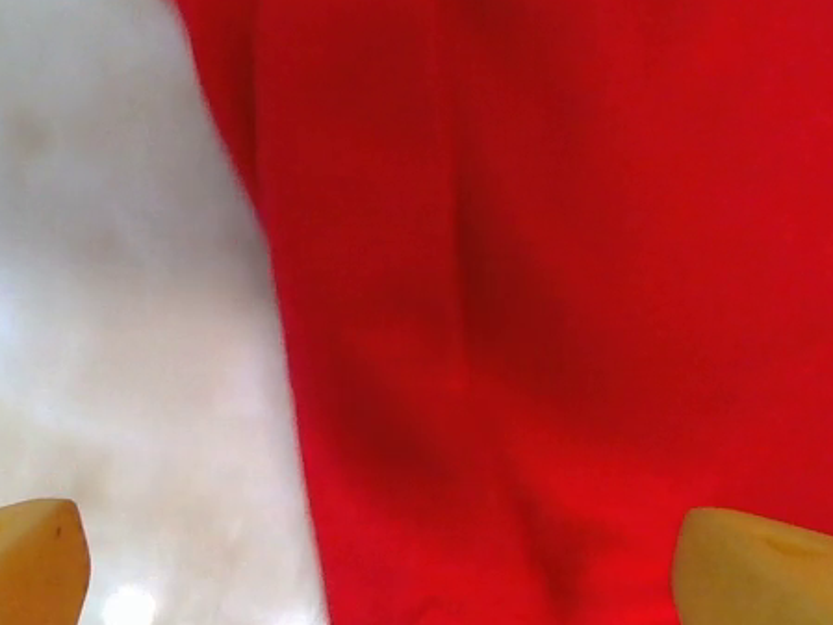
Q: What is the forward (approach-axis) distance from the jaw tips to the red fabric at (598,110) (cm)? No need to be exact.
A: 9 cm.
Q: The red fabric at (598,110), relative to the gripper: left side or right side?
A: Right.
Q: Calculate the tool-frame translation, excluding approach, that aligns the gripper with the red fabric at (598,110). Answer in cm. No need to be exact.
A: Right by 5 cm, up by 3 cm.
